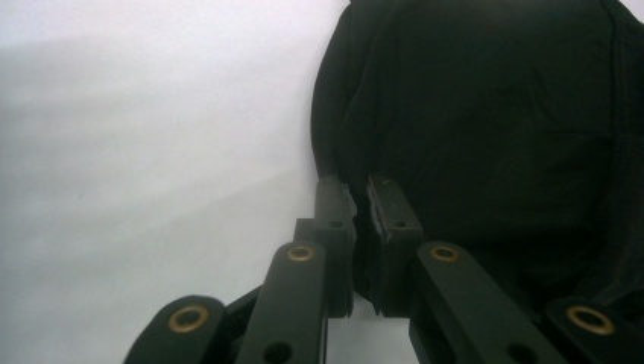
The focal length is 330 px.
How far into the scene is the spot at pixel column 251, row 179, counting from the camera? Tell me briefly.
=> I'd estimate 0.118 metres.
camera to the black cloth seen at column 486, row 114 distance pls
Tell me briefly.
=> It's roughly 0.146 metres from the lens.
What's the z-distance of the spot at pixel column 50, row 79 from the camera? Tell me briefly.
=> About 0.120 metres from the camera.
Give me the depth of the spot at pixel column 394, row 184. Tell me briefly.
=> Close to 0.096 metres.
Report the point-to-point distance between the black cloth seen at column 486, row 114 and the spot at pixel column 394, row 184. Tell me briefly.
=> About 0.079 metres apart.
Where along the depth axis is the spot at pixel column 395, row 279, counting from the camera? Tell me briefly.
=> Somewhere near 0.076 metres.
